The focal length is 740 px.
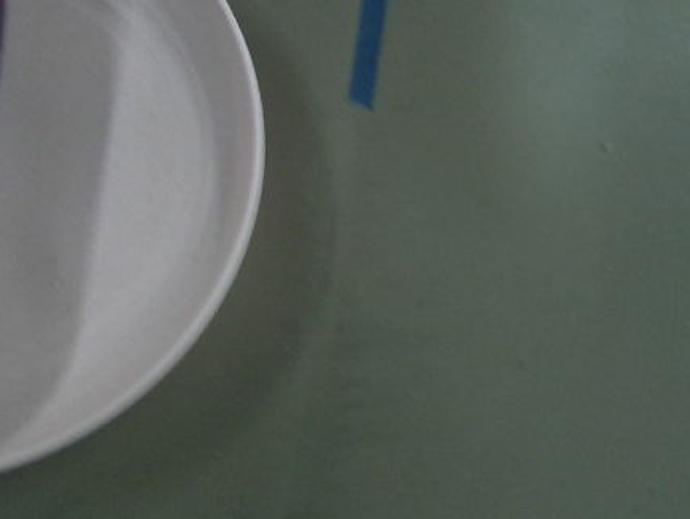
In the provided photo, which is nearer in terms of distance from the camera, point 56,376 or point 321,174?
point 56,376

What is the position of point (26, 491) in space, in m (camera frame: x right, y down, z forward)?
(-0.117, 0.085, 0.280)

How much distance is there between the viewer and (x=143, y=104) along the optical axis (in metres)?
0.279

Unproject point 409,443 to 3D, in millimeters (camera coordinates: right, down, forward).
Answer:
(25, 70, 283)

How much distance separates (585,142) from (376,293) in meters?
0.103

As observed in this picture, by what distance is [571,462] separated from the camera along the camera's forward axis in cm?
28.3

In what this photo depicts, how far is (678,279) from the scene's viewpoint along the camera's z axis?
286 millimetres

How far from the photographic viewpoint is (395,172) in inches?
11.27

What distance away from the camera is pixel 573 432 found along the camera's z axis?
0.283 m

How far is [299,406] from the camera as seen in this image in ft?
0.926

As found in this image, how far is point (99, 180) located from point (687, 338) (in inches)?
9.18

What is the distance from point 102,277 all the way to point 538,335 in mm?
165

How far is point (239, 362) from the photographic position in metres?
0.283

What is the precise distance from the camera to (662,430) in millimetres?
283

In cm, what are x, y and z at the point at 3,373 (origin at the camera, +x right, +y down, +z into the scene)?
(-11.9, 4.0, 26.7)

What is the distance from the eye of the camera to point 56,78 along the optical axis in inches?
11.02

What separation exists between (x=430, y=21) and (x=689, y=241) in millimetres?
135

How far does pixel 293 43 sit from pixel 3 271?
0.447 feet

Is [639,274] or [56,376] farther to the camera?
[639,274]

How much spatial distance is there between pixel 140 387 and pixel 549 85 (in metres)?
0.191

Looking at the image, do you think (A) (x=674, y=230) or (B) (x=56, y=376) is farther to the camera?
(A) (x=674, y=230)
